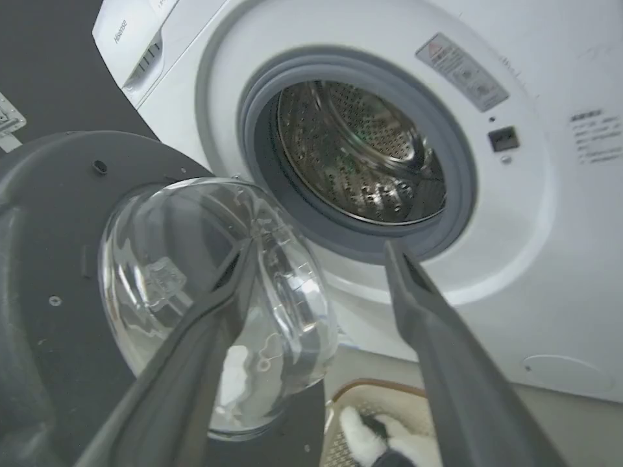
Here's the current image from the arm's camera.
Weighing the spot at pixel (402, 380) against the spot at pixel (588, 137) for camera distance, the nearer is the spot at pixel (588, 137).
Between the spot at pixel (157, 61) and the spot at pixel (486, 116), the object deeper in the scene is the spot at pixel (157, 61).
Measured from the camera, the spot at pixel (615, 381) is 16.1 in away.
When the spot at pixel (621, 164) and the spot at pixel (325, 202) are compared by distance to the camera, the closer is the spot at pixel (621, 164).
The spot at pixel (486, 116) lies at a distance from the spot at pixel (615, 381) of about 16.4 in.
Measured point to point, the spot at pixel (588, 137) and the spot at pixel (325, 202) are 16.1 in apart.
